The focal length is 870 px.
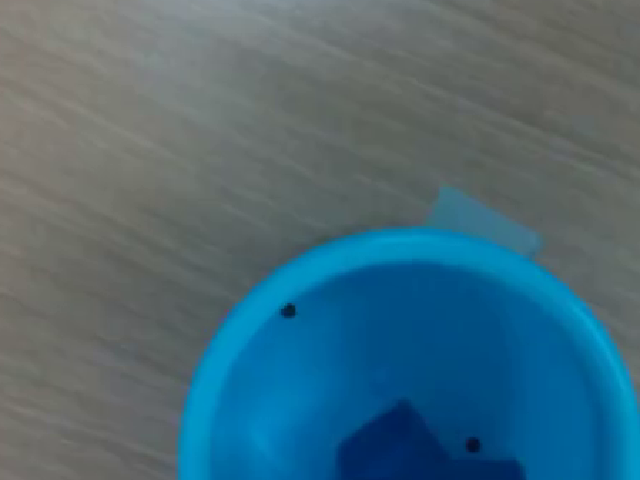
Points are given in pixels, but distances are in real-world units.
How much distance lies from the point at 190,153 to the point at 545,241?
107 millimetres

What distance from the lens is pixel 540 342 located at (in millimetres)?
228

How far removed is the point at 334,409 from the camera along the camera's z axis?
0.840 ft

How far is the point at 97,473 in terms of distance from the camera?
0.263 meters

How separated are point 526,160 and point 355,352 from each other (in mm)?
75

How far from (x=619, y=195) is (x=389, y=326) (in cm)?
7.7

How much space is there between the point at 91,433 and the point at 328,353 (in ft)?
0.248

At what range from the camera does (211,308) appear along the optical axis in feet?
0.844

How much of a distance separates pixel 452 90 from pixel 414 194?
32mm

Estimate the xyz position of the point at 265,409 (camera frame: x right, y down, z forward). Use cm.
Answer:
(-1.6, 4.9, 25.4)

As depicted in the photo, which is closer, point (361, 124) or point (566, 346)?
point (566, 346)

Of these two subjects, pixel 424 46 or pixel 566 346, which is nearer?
pixel 566 346

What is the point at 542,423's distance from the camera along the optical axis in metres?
0.232

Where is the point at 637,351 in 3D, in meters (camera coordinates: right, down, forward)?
(0.094, 0.033, 0.263)

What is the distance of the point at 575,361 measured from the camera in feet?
0.659

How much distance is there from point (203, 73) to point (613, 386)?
13.8cm

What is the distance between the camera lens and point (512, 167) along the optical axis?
0.255 metres

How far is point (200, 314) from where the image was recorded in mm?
257

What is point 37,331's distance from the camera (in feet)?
0.843

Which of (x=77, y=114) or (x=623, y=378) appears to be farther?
(x=77, y=114)

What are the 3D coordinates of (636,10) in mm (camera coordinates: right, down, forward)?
(89, -65, 251)
